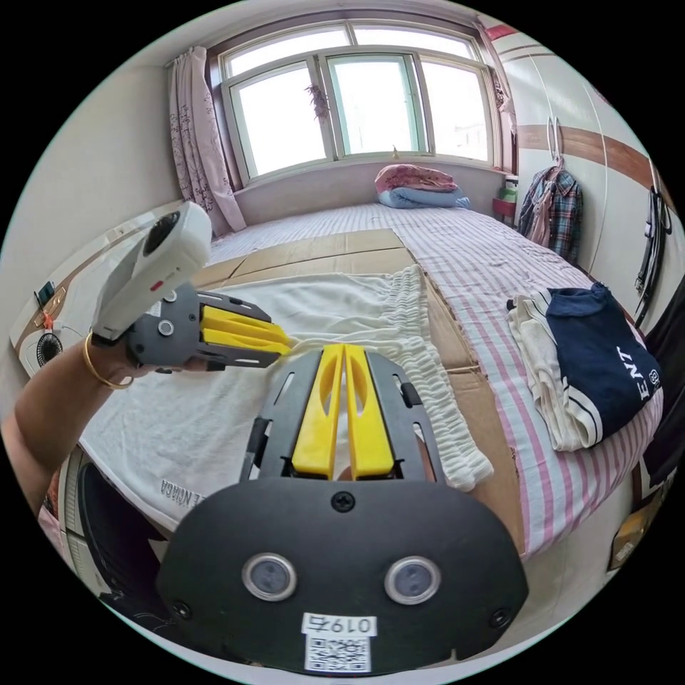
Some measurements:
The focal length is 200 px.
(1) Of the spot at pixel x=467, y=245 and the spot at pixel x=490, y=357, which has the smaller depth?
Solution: Looks like the spot at pixel x=490, y=357.
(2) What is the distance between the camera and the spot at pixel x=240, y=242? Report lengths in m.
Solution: Its depth is about 1.366 meters.
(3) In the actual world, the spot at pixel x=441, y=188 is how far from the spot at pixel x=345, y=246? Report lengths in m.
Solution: Roughly 1.286 meters in a straight line.
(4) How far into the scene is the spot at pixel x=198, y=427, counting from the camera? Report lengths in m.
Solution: I'd estimate 0.267 meters.
